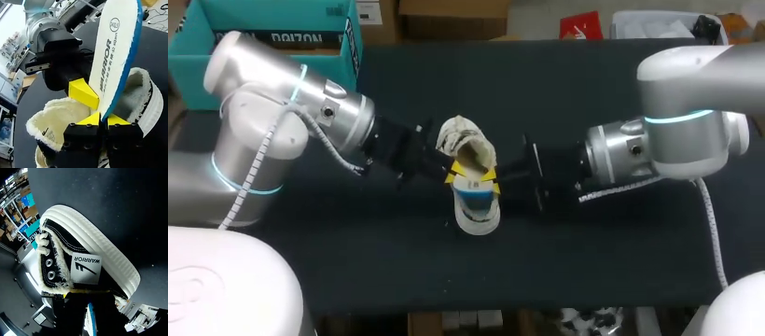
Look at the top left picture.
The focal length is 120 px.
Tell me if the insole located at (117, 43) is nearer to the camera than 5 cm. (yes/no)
No.

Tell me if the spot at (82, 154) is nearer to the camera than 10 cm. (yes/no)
Yes.

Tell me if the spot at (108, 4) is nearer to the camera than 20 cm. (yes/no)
Yes.

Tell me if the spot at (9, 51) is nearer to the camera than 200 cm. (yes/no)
No.

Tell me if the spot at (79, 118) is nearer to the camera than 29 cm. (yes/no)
Yes.

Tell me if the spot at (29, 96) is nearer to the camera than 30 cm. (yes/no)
No.

